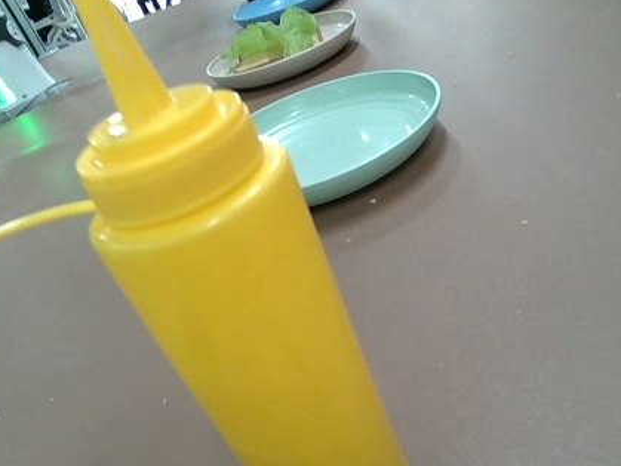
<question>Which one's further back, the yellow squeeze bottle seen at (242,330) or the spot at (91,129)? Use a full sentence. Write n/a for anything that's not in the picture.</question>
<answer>Between the yellow squeeze bottle seen at (242,330) and the spot at (91,129), the greater distance from the camera belongs to the spot at (91,129).</answer>
